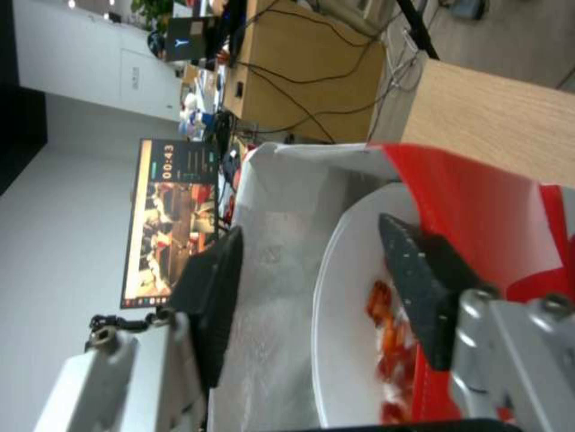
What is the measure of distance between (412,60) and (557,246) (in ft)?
4.99

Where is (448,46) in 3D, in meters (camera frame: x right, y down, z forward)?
(0.736, -0.583, 1.330)

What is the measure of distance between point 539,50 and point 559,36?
0.177 feet

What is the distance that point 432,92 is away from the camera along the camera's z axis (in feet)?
1.50

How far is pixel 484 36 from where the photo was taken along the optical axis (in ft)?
3.91

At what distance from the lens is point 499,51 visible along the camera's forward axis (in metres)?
1.14

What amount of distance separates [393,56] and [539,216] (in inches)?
61.89

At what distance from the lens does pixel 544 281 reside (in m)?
0.17

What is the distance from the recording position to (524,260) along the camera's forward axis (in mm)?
169

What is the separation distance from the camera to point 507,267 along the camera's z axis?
0.16 meters

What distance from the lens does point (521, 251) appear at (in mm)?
169

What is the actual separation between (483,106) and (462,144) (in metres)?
0.04

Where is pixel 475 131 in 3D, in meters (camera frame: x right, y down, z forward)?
(0.249, -0.084, 0.387)

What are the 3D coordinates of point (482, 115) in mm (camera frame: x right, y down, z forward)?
(255, -99, 380)

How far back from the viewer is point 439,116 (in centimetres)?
44.2

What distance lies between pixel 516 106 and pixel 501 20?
3.552 feet

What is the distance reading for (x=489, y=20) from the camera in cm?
117.7
